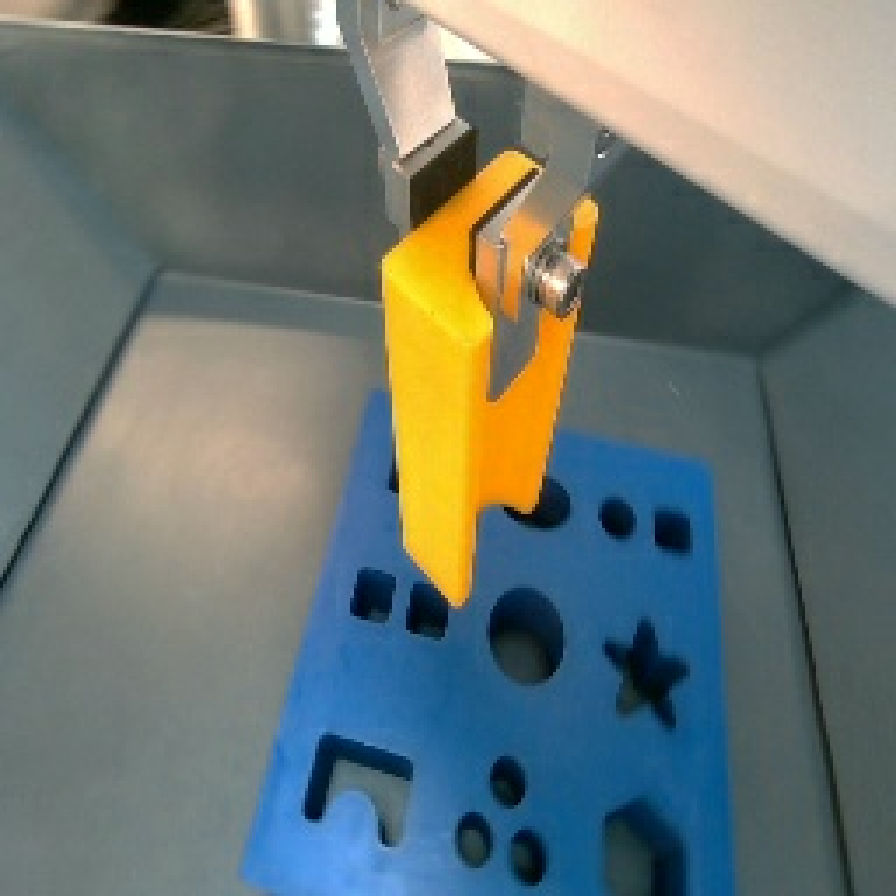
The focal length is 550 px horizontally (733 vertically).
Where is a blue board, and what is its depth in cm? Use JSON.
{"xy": [561, 729], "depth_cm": 28.5}
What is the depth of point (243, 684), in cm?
34.4
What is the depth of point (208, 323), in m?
0.476
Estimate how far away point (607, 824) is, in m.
0.298
